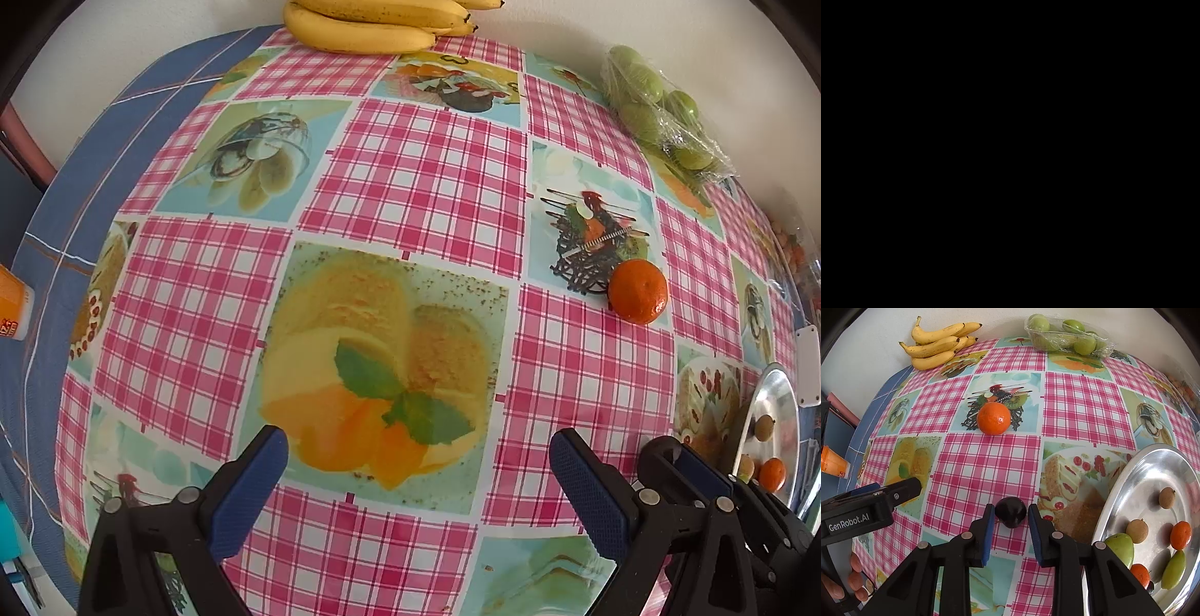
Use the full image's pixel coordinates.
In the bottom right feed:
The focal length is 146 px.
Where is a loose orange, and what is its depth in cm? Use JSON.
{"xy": [994, 418], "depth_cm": 13.7}
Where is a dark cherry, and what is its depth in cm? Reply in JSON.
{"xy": [1010, 516], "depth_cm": 11.5}
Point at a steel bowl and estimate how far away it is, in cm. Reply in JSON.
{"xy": [1129, 478], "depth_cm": 9.8}
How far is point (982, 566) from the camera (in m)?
0.065
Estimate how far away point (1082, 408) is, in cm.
15.6
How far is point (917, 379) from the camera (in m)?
0.273
